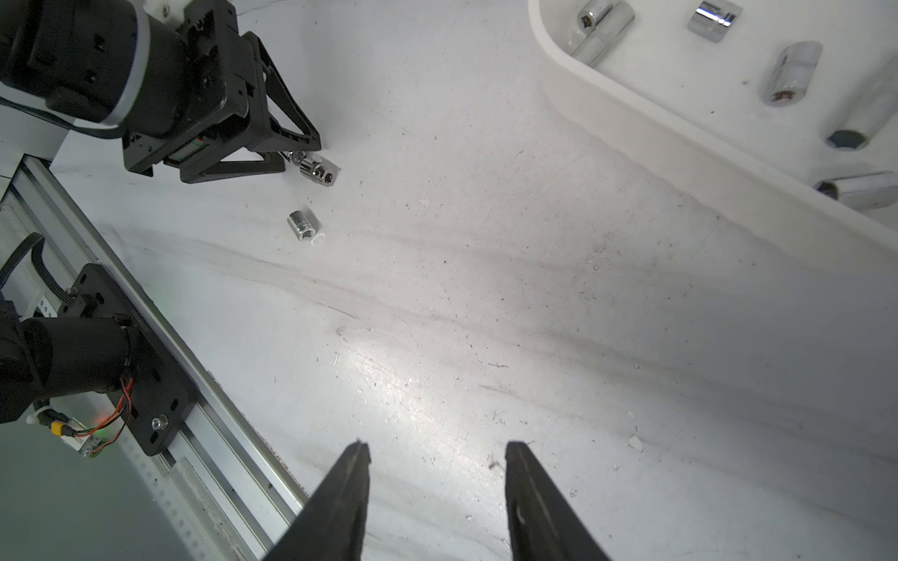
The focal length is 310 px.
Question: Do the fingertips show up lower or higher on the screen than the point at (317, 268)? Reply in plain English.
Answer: The fingertips are lower in the shot.

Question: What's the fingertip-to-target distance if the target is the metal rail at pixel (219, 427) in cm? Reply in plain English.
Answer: The metal rail at pixel (219, 427) is 27.1cm away.

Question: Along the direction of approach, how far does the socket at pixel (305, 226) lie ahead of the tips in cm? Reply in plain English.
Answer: Roughly 18.7cm ahead of the tips.

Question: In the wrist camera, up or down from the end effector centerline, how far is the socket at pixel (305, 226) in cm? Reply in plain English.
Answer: Should be 0.9cm up.

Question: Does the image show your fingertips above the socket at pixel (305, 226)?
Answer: No.

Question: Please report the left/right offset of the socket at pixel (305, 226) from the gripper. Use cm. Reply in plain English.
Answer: Roughly 11.2cm left for the socket at pixel (305, 226).

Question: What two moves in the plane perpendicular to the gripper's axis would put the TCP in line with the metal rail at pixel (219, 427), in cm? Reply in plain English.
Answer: Go 19.3cm left and 14.1cm down.

